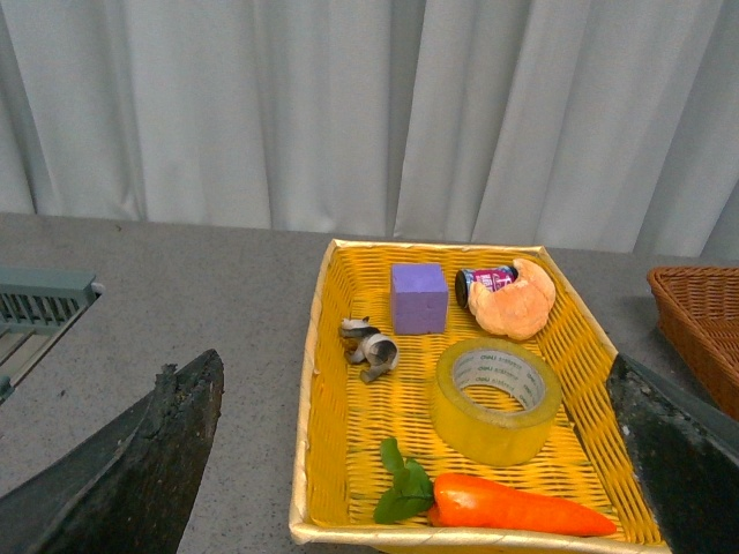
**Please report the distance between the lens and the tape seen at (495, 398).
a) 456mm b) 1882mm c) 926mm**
a

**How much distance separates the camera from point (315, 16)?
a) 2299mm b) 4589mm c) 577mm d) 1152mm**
c

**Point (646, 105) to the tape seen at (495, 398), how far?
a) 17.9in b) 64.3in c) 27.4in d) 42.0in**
a

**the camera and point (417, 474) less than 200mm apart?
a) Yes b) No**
b

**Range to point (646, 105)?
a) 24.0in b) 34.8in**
a

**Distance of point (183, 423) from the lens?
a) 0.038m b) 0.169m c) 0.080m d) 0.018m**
c

